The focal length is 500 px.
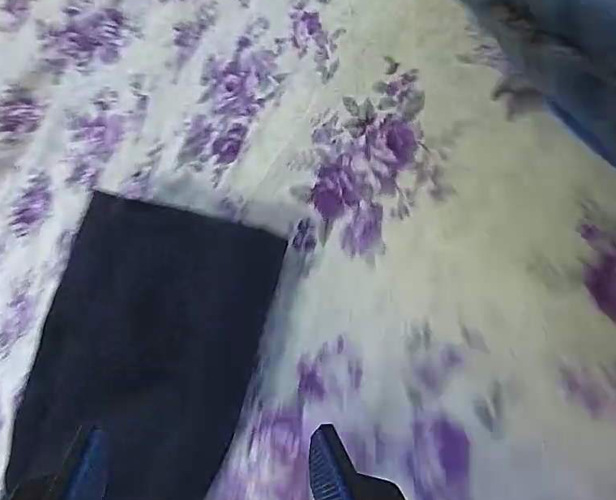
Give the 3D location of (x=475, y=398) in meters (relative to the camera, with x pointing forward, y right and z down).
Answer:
(0.103, 0.038, 0.031)

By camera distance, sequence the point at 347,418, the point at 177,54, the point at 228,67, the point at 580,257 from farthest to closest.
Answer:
the point at 177,54 → the point at 228,67 → the point at 347,418 → the point at 580,257

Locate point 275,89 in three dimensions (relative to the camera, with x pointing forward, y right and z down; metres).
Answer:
(0.191, -0.011, -0.064)

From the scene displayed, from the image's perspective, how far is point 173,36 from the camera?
292mm

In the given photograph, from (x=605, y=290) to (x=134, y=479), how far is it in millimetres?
162

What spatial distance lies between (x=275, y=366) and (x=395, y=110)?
85 mm

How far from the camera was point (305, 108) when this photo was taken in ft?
0.571

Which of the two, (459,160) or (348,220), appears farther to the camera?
(348,220)

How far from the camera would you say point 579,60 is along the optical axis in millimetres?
63

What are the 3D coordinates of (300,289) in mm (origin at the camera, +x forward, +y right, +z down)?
(151, -2, 12)

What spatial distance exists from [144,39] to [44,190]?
0.145 meters

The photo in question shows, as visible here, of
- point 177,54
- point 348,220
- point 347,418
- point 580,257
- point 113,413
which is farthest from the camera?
point 177,54

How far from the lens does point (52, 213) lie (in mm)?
342

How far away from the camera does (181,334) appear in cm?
16.8

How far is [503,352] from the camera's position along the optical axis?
0.102 meters

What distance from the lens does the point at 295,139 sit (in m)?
0.174

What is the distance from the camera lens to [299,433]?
0.440 ft

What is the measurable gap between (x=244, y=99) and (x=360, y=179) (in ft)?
0.277

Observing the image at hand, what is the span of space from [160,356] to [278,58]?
0.128 metres

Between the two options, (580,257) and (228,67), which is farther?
(228,67)

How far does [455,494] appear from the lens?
97 mm

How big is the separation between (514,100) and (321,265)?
7.3 centimetres

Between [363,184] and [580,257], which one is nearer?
[580,257]
